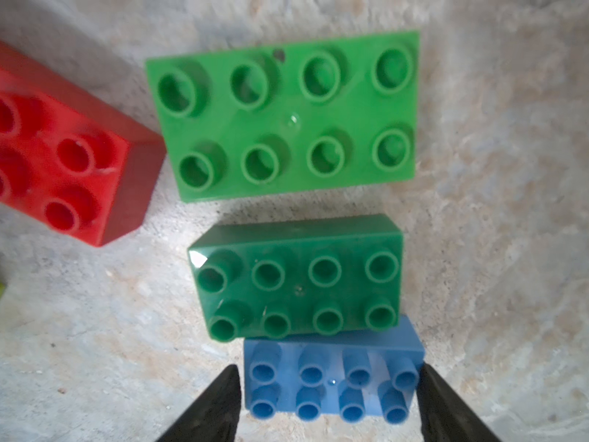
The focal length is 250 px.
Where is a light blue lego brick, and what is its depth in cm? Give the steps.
Position in the image: (351, 373)
Opposite edges: (244, 372), (419, 369)
Size in pixels = √((419 - 244)² + (372 - 369)²) = 175 px
Physical size ≈ 5.7 cm
Depth = focal length · physical size / size in pixels = 250 · 5.7 / 175 = 8.1 cm
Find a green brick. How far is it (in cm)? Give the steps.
Position in the image: (296, 277)
Opposite edges: (196, 285), (400, 271)
Size in pixels = √((400 - 196)² + (285 - 271)²) = 204 px
Physical size ≈ 6.0 cm
Depth = focal length · physical size / size in pixels = 250 · 6.0 / 204 = 7.4 cm
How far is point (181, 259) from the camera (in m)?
0.099
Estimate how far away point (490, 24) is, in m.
0.078
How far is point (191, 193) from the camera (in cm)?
6.6
